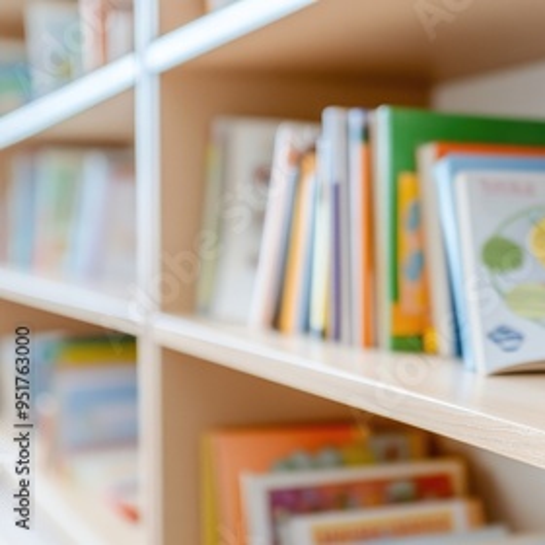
Can you estimate how long the green book @ (407, 211) is? A rough figure will do. Use a full sentence. The span of the green book @ (407, 211) along its longest direction is 26 centimetres.
I'd like the distance from the camera to the green book @ (407, 211). A rough figure will do. Use a full sentence. The distance from the camera to the green book @ (407, 211) comes out to 187 centimetres.
